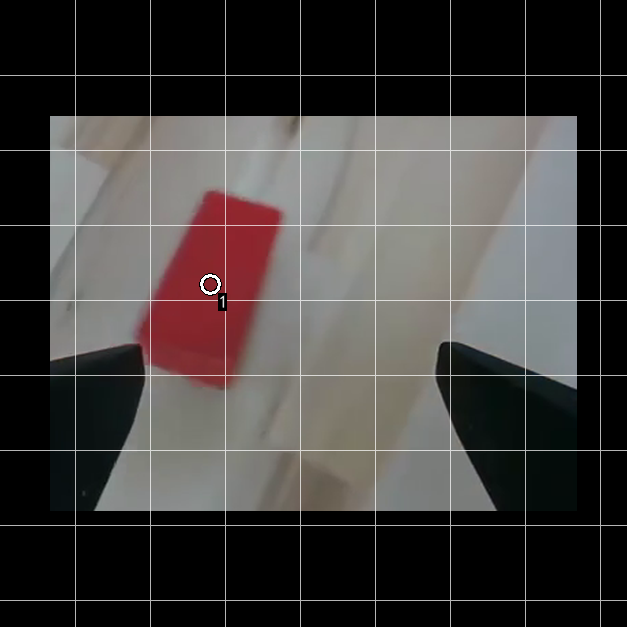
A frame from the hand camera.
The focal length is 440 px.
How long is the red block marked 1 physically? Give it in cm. 6
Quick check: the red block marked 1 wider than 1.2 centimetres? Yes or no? yes
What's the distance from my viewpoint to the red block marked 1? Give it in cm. 13
